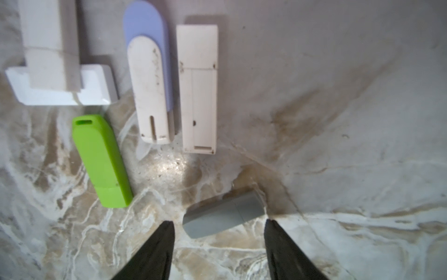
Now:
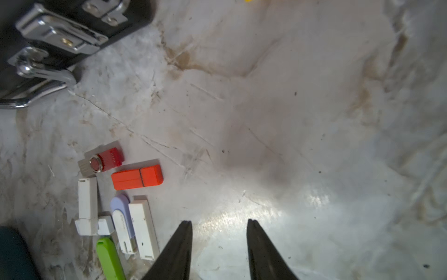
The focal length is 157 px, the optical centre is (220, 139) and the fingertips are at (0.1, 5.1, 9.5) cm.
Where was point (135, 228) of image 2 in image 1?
[183, 88]
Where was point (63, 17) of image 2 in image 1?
out of view
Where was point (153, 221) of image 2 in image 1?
[226, 80]
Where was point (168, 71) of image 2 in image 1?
out of view
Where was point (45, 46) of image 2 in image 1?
out of view
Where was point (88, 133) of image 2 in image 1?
out of view
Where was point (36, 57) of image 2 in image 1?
out of view
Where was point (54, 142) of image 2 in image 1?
out of view
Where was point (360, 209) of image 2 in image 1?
out of view
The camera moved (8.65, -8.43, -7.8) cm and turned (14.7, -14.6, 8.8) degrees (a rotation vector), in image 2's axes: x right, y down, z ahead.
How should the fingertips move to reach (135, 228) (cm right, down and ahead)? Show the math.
Same point in image 1: (183, 88)
Lens distortion: small, but non-square pixels can throw off triangulation
Depth ≈ 15.7 cm
Right of the camera ≈ -8.5 cm
Down from the camera ≈ 8.3 cm
From the fingertips = (right, down, depth) - fingertips = (-8.5, 8.3, 15.7) - (0.1, 5.1, 9.5) = (-8.6, 3.2, 6.2) cm
Between the fingers? no
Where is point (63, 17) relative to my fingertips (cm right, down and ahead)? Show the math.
Same point in image 1: out of view, so can't triangulate
Depth ≈ 9.4 cm
Right of the camera ≈ -9.4 cm
Down from the camera ≈ -6.9 cm
From the fingertips = (right, down, depth) - fingertips = (-9.4, -6.9, 9.4) - (0.1, 5.1, 9.5) = (-9.5, -12.0, -0.1) cm
Between the fingers? no
